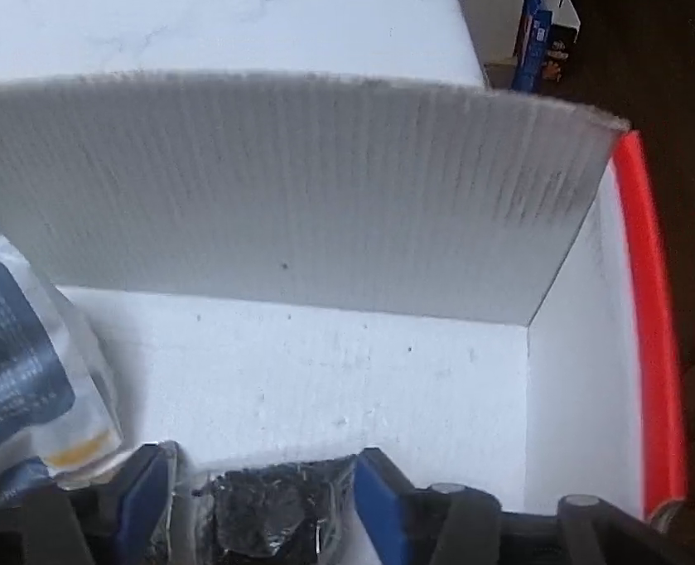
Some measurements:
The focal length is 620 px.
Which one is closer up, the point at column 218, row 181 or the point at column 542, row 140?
The point at column 542, row 140
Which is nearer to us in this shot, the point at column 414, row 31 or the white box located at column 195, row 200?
The white box located at column 195, row 200
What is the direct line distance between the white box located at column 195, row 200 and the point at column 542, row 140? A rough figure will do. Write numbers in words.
One hundred seven millimetres
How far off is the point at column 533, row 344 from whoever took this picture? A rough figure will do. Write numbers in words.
Two hundred twenty-five millimetres
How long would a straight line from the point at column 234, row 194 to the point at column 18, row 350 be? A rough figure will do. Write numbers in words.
Eighty-nine millimetres
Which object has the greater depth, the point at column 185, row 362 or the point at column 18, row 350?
The point at column 185, row 362
